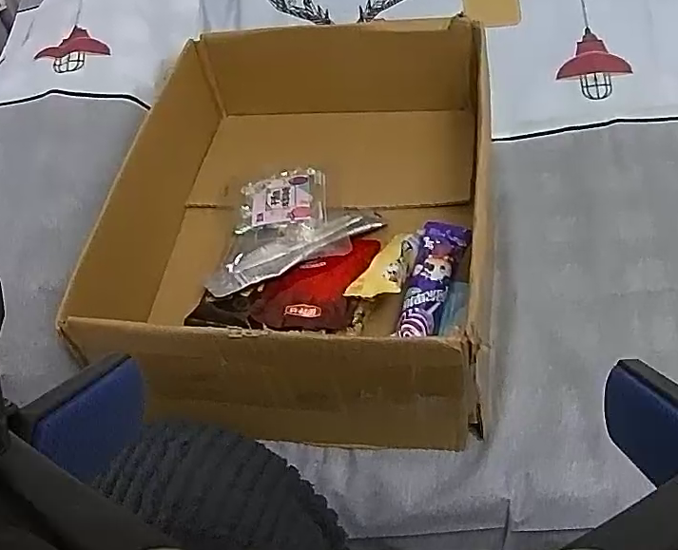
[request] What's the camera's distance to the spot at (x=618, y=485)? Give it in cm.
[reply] 44.1
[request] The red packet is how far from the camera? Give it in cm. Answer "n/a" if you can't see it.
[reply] 53.8
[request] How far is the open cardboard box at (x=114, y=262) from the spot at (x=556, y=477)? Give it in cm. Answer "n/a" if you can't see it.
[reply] 36.2
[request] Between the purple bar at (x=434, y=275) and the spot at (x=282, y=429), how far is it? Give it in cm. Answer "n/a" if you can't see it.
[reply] 15.7
